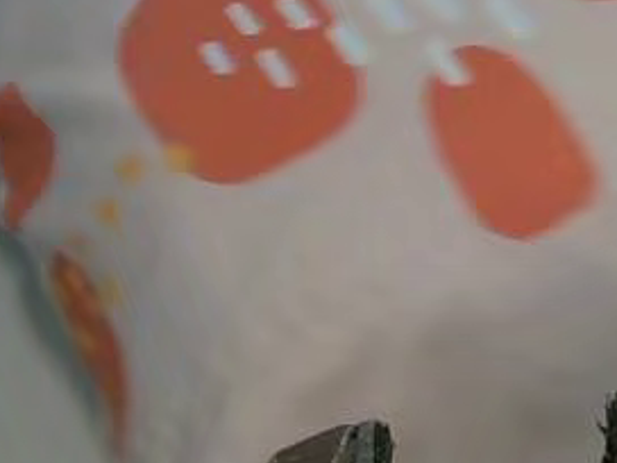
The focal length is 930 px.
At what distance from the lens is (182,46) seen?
1.015 feet

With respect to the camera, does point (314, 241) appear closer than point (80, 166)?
Yes

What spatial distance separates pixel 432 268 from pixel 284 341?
0.044 meters

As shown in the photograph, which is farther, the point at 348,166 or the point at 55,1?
the point at 55,1

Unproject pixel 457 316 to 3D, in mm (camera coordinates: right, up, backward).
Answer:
(40, -23, -247)

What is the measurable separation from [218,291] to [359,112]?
2.54 inches

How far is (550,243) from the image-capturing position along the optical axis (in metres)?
0.249

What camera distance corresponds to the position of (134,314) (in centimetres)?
29.0

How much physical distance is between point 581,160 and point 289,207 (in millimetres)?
82

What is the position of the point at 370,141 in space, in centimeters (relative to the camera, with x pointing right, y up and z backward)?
(1.8, 2.4, -26.4)

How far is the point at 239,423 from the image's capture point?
0.248 meters

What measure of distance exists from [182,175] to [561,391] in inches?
5.03

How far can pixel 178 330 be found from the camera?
10.52 inches

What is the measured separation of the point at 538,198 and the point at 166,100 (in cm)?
12.2

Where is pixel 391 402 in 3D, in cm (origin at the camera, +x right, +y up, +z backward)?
(2.2, -4.7, -24.8)

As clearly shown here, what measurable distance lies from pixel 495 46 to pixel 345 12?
0.048 m

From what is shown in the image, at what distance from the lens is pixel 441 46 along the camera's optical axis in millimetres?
273

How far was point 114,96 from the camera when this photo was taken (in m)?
0.326

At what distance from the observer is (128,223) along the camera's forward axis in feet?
0.996

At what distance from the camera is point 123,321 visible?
29.7 centimetres
